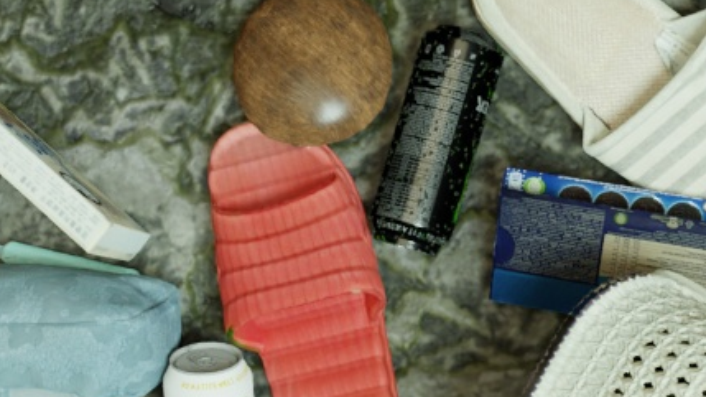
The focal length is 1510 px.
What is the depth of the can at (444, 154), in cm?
93.0
